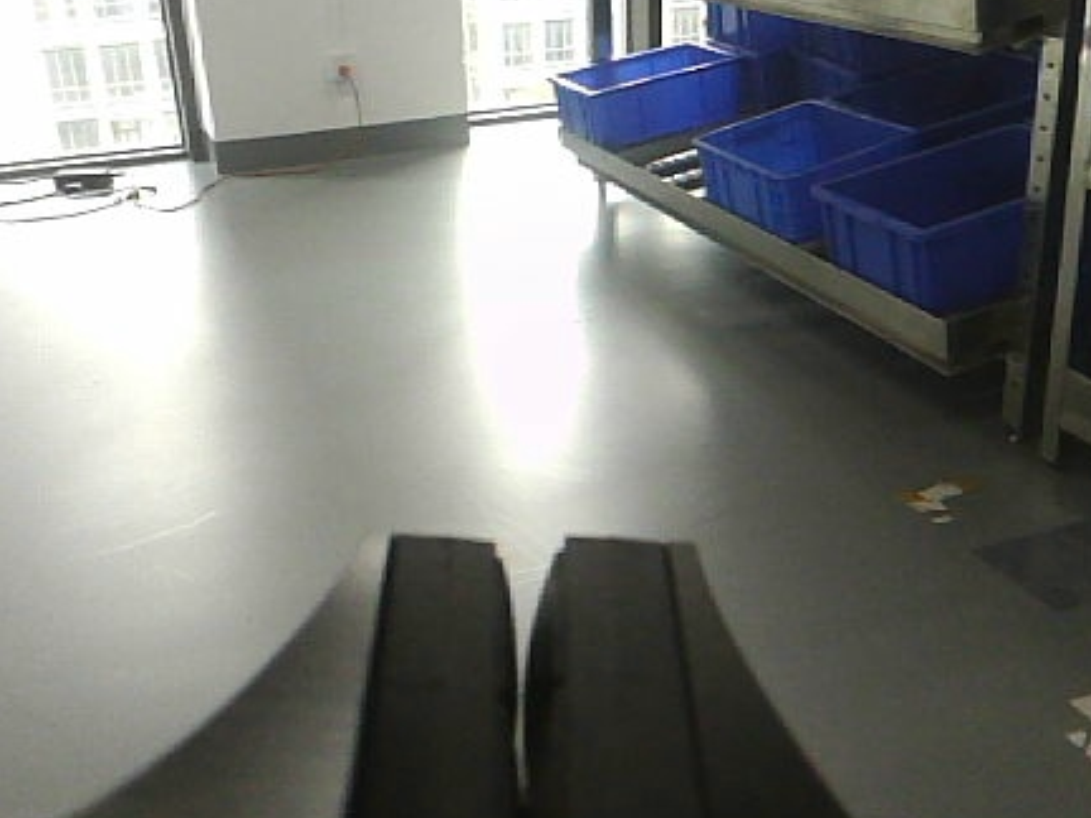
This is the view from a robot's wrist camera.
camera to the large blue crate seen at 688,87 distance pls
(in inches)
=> I'd say 120.2 inches.
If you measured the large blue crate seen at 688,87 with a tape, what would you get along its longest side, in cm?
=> I make the large blue crate seen at 688,87 about 46.2 centimeters.
